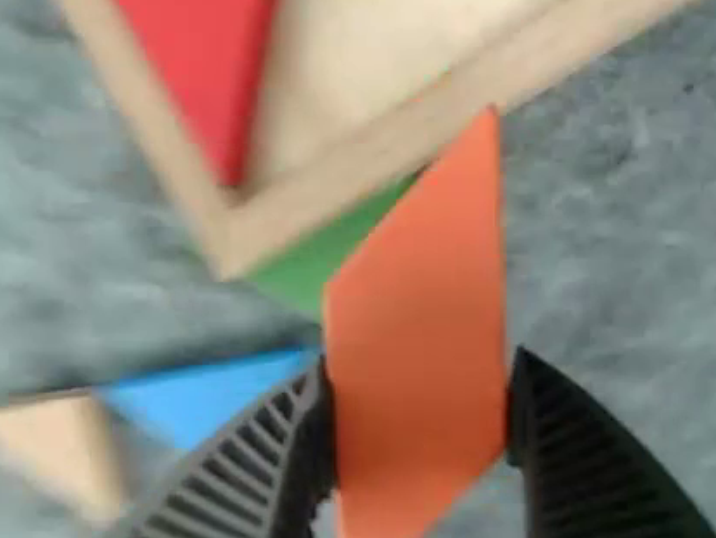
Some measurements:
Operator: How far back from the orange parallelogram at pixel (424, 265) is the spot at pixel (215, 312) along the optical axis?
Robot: 62 mm
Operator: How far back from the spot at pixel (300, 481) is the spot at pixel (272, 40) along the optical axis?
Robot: 50 mm
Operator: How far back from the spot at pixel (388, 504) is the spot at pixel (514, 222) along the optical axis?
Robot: 36 mm
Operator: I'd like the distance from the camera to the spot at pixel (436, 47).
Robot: 145 mm
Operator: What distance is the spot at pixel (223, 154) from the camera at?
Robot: 152 mm
